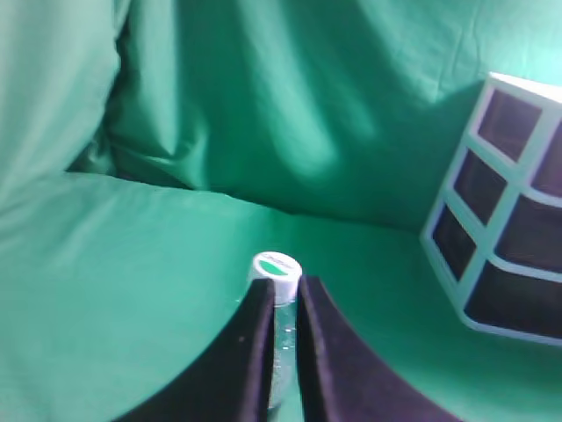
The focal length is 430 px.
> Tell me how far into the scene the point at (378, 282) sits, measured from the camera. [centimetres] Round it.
It's 61 centimetres away.
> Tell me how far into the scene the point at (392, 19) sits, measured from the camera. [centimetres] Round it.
It's 60 centimetres away.
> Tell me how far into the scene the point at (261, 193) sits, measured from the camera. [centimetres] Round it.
It's 74 centimetres away.
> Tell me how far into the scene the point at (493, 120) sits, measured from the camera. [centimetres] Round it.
It's 59 centimetres away.
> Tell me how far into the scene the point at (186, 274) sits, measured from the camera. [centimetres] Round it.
It's 53 centimetres away.
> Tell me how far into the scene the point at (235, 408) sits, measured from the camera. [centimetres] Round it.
It's 6 centimetres away.
